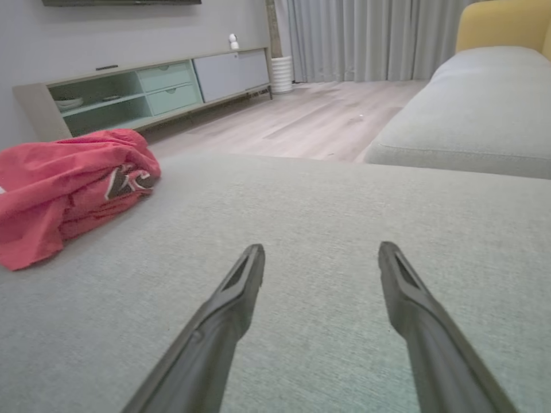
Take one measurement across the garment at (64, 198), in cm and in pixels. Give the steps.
True span ≈ 11.0 cm
Opposite edges: (31, 143), (85, 232)
Apparent span = √((85 − 31)² + (232 − 143)²) = 104 px
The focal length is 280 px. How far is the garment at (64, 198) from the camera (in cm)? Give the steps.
Distance from the camera = focal length × true span / apparent span = 280 × 11.0 / 104 = 29.6 cm
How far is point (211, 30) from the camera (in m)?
2.66
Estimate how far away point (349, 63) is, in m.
3.58
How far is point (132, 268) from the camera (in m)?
0.25
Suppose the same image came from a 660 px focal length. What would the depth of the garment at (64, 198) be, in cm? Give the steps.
Distance from the camera = focal length × true span / apparent span = 660 × 11.0 / 104 = 69.8 cm
